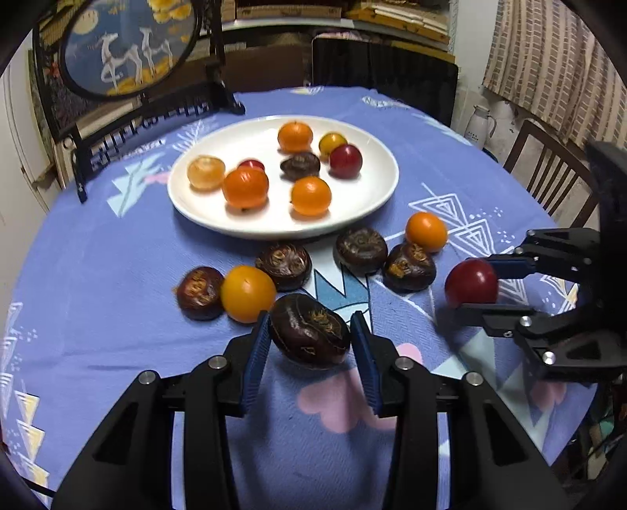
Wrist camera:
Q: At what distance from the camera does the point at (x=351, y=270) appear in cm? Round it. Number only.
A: 18
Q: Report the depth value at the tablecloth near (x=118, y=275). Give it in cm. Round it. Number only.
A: 18
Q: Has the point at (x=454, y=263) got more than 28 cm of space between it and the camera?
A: No.
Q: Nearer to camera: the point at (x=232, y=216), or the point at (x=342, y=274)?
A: point at (x=342, y=274)
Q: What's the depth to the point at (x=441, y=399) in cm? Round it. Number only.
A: 6
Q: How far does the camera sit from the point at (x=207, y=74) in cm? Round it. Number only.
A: 39
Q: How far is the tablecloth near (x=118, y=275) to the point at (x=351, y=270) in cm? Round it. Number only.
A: 22
